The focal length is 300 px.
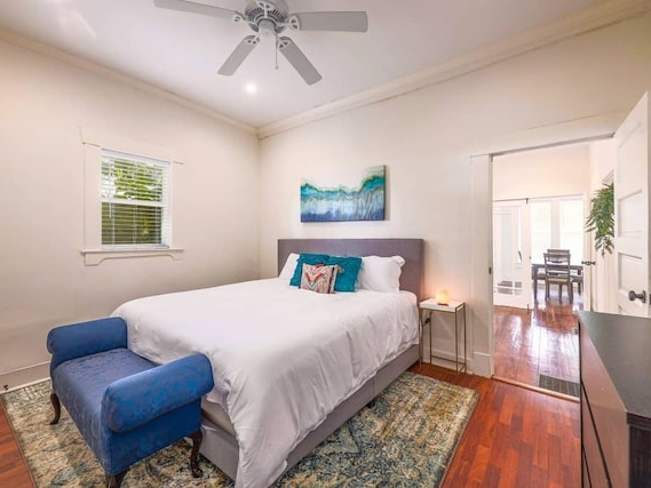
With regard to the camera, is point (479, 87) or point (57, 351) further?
point (479, 87)

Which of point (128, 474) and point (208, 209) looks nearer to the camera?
point (128, 474)

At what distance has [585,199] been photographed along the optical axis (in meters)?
5.09

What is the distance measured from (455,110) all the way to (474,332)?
82.9 inches

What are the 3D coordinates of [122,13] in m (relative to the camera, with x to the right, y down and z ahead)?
(-1.49, -1.70, 2.22)

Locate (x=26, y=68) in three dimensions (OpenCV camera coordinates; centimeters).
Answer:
(-252, -148, 255)

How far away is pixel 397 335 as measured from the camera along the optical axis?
2.50 meters

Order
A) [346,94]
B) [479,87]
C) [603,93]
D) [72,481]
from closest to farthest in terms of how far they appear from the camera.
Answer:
[72,481]
[603,93]
[479,87]
[346,94]

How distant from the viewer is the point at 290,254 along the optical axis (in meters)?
4.01

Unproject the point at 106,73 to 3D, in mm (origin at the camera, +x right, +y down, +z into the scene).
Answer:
(-2146, -1675, 2974)

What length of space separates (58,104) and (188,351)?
2.67 meters

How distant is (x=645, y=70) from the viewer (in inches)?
83.6

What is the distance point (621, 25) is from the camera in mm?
2177

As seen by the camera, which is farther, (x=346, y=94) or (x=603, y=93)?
(x=346, y=94)

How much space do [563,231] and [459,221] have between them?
14.4 feet

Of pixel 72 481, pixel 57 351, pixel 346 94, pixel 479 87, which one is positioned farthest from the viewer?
pixel 346 94

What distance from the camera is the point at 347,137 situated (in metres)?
3.65

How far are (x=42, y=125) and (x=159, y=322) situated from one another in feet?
7.13

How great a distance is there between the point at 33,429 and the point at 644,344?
3146 millimetres

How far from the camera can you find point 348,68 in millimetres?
2944

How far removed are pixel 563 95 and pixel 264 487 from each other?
130 inches

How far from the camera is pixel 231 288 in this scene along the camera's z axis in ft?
10.1

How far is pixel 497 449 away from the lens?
5.90ft
